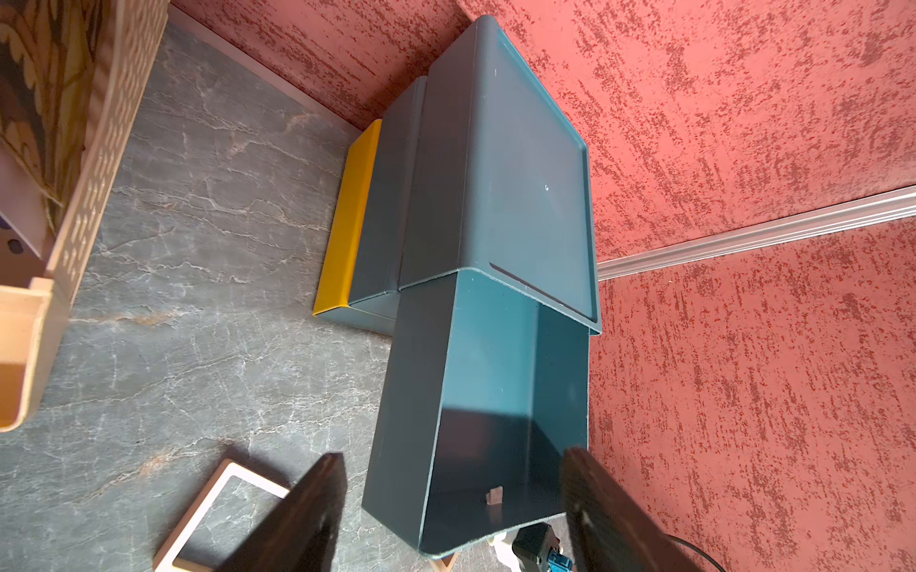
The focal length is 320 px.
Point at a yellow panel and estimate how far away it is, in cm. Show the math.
Position in the image: (348, 222)
Opposite edges: (330, 310), (366, 129)
Size in pixels = √((366 - 330)² + (310 - 129)²) = 185 px
Actual size ≈ 19.5 cm
Depth = focal length · actual size / size in pixels = 320 · 19.5 / 185 = 33.7 cm
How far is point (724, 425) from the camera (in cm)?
59.9
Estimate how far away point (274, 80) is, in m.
0.362
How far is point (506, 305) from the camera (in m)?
0.318
